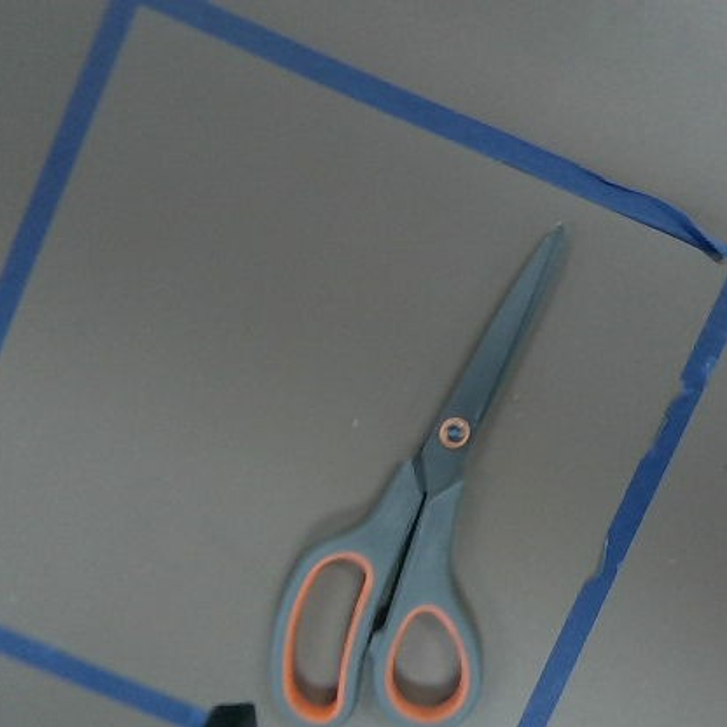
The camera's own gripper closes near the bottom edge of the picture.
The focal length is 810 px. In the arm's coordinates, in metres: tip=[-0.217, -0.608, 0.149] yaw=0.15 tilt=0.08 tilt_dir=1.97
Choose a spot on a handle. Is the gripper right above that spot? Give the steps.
Handle: at (425, 589)
Spot straight below the gripper: (482, 566)
Offset right in the picture ≈ -0.021 m
Offset up in the picture ≈ -0.006 m
Picture right, in the arm's axes = (cos(yaw), sin(yaw)) = (cos(0.15), sin(0.15)) = (0.989, 0.149)
Picture up, in the arm's axes = (-sin(yaw), cos(yaw)) = (-0.149, 0.989)
Move = offset right × picture right + offset up × picture up = -0.021 × (0.989, 0.149) + (-0.006) × (-0.149, 0.989) = (-0.020, -0.009) m
Target = tip + move = (-0.217, -0.608) + (-0.020, -0.009) = (-0.237, -0.617) m
Distance to move = √((-0.020)² + (-0.009)²) = 0.022 m
Lined up (within 0.02 m)? 0.022 ≥ 0.02, so no
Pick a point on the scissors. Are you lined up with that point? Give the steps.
Scissors: at (397, 549)
Spot straight below the gripper: (482, 566)
Offset right in the picture ≈ -0.031 m
Offset up in the picture ≈ 0.009 m
Picture right, in the arm's axes = (cos(yaw), sin(yaw)) = (cos(0.15), sin(0.15)) = (0.989, 0.149)
Picture up, in the arm's axes = (-sin(yaw), cos(yaw)) = (-0.149, 0.989)
Move = offset right × picture right + offset up × picture up = -0.031 × (0.989, 0.149) + 0.009 × (-0.149, 0.989) = (-0.032, 0.004) m
Target = tip + move = (-0.217, -0.608) + (-0.032, 0.004) = (-0.249, -0.604) m
Distance to move = √((-0.032)² + 0.004²) = 0.032 m
Lined up (within 0.02 m)? 0.032 ≥ 0.02, so no
